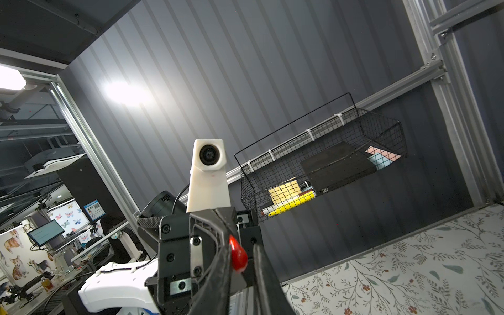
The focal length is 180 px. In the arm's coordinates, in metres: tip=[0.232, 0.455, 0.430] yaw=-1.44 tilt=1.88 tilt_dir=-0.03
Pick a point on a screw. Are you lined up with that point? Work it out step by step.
Screw: pixel (165, 229)
Where the gripper would land if lowered vertically: (245, 255)
Gap right in the image ≈ -0.067 m
Gap up in the image ≈ 0.052 m
Image right, in the arm's axes = (cos(yaw), sin(yaw)) = (cos(-1.44), sin(-1.44)) = (0.130, -0.991)
Image up, in the arm's axes = (-sin(yaw), cos(yaw)) = (0.991, 0.130)
Move = gap right × image right + gap up × image up = -0.067 × (0.130, -0.991) + 0.052 × (0.991, 0.130) = (0.043, 0.073) m
New position = tip + move = (0.232, 0.455) + (0.043, 0.073) = (0.275, 0.528) m
Distance to move = √(0.043² + 0.073²) = 0.085 m
Lined up (within 0.02 m)? 0.085 ≥ 0.02, so no
